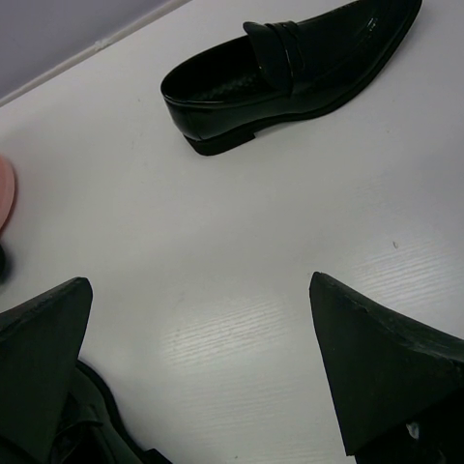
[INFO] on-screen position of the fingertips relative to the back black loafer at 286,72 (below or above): Below
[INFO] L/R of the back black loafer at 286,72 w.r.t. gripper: Right
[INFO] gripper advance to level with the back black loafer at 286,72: 29.9cm
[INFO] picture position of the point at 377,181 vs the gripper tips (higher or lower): Higher
